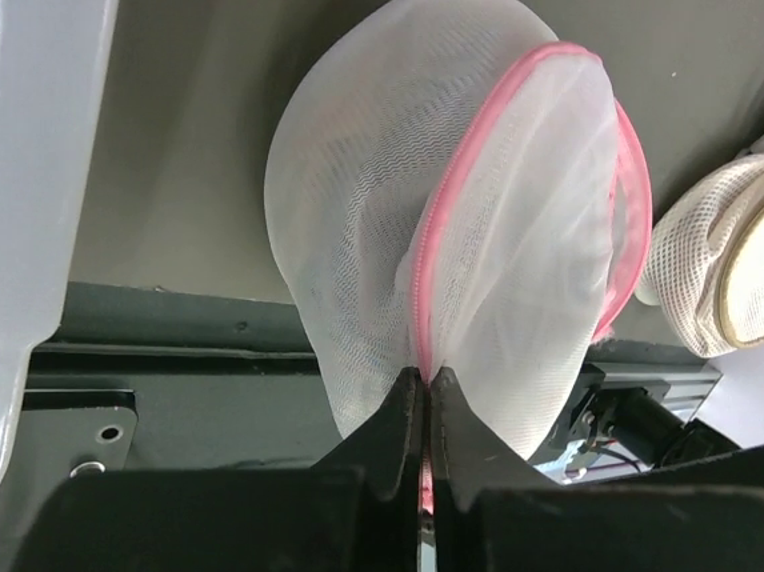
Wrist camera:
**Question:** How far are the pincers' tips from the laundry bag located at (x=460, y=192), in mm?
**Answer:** 53

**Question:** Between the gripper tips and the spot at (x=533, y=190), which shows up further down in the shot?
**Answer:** the gripper tips

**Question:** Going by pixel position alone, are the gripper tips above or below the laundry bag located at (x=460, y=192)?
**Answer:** below

